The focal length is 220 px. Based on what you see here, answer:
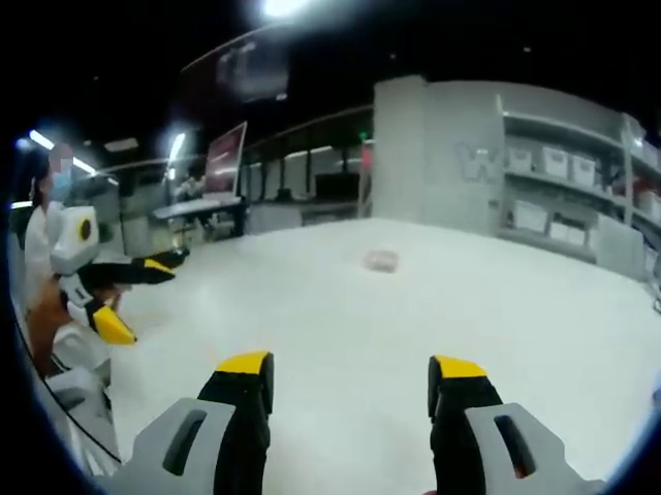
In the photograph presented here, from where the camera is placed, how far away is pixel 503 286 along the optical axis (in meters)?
0.350

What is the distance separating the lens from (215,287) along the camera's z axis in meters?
0.320

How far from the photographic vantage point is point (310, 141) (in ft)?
10.526

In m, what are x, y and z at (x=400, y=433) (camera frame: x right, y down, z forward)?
(0.039, 0.125, 0.113)

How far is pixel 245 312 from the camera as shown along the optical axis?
25.9 centimetres

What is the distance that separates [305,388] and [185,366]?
0.401ft

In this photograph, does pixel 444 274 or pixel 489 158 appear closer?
pixel 444 274

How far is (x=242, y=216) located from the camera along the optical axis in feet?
2.502

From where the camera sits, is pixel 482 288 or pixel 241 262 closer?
pixel 482 288

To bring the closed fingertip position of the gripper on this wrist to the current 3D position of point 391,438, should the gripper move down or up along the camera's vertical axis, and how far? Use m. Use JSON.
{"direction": "down", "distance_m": 0.071}

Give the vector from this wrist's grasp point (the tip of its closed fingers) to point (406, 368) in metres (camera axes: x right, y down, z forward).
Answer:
(0.046, 0.050, 0.051)

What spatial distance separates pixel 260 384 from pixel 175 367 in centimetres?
16.1

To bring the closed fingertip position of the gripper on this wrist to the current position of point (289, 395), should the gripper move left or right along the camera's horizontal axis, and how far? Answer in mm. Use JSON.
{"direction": "left", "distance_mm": 56}

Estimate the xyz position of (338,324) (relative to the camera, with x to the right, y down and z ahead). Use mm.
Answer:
(-8, 81, 249)

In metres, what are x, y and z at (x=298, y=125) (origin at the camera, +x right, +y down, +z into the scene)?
(-0.805, -2.285, 3.264)

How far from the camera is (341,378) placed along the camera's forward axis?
0.551 feet

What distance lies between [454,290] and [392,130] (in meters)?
2.748

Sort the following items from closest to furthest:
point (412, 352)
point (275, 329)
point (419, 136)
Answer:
point (412, 352) < point (275, 329) < point (419, 136)

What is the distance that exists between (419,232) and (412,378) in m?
0.750

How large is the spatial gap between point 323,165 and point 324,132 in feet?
1.849

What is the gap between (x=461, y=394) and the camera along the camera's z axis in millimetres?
65

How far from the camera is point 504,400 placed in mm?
120

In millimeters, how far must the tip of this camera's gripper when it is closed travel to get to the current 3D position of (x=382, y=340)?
104

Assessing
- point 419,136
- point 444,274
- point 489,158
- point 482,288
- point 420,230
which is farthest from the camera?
point 419,136

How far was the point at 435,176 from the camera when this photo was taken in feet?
7.985

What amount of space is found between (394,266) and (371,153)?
2632mm

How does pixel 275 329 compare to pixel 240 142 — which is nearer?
pixel 275 329
